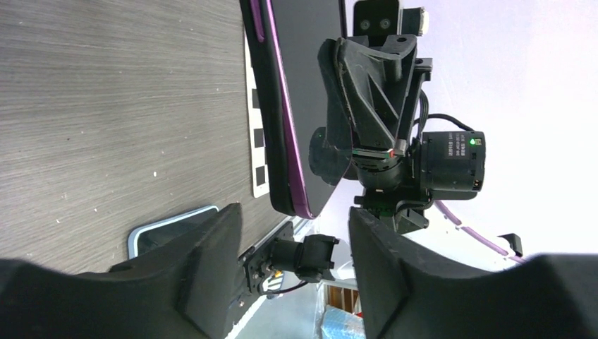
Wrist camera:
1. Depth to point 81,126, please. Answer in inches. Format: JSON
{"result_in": 11.4}
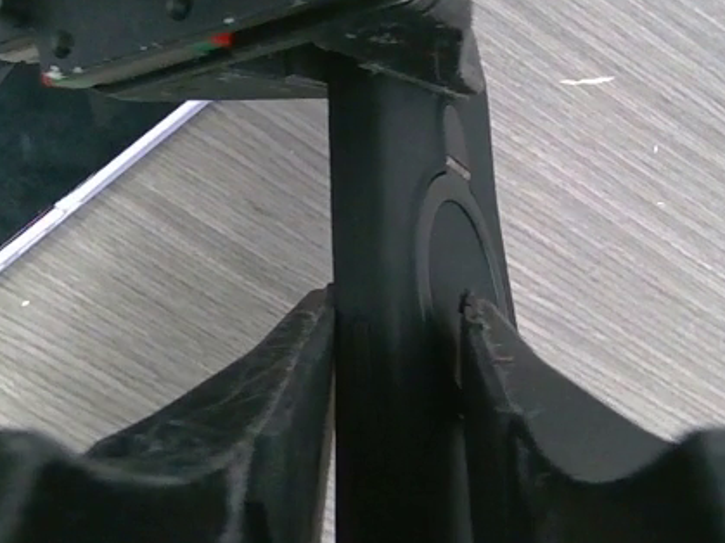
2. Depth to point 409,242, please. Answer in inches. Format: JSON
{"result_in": 5.2}
